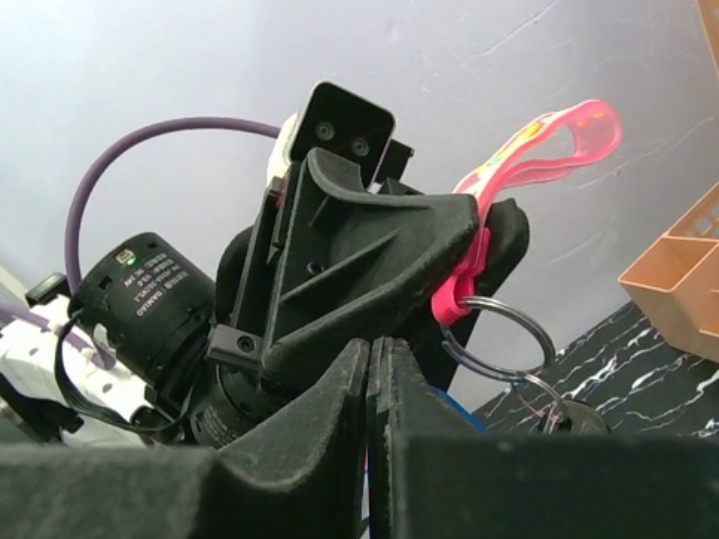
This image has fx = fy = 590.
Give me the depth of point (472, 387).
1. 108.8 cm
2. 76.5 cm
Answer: 2
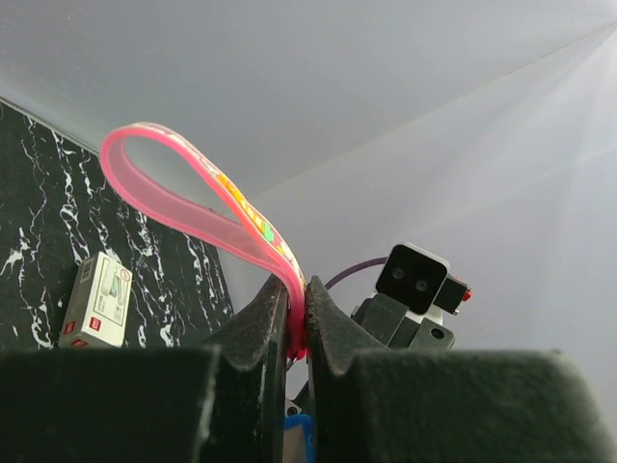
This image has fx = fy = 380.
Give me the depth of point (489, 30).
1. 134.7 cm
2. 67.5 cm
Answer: 2
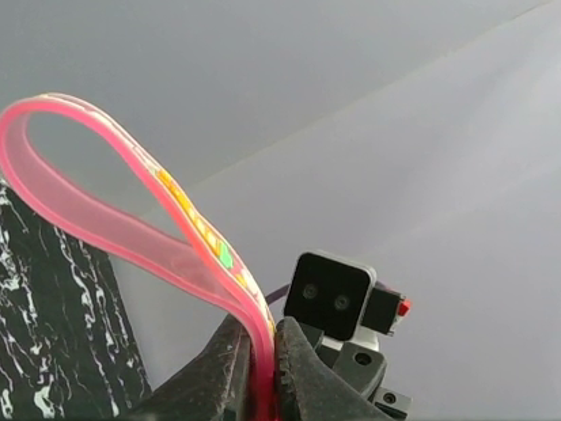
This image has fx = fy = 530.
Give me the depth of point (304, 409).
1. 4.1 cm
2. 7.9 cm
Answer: 2
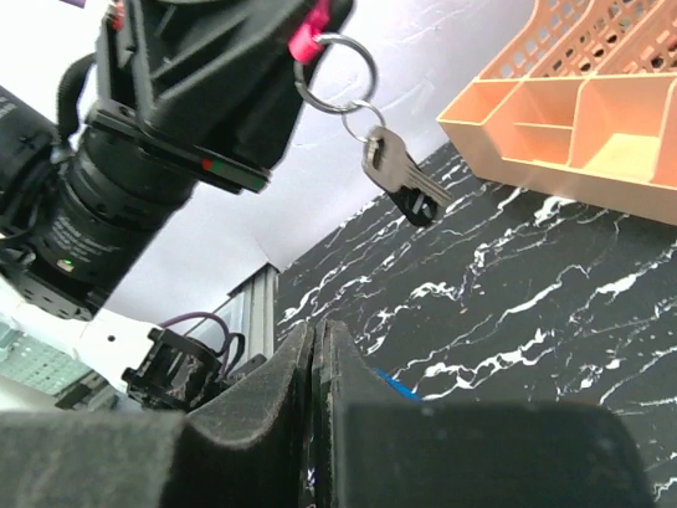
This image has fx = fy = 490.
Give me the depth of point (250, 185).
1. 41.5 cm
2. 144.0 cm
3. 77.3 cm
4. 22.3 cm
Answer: 4
